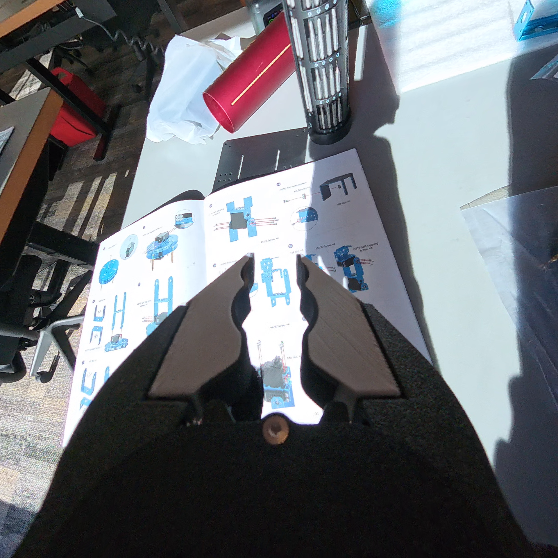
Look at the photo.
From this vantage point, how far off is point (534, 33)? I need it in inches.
I'd say 10.0 inches.
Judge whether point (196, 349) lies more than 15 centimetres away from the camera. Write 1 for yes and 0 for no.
0
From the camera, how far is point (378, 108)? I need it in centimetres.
About 29.4 centimetres.
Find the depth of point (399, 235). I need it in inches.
I'd say 9.4 inches.
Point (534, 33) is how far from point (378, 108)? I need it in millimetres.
It's about 165 millimetres.
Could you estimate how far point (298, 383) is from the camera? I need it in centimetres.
Its depth is about 22.3 centimetres.
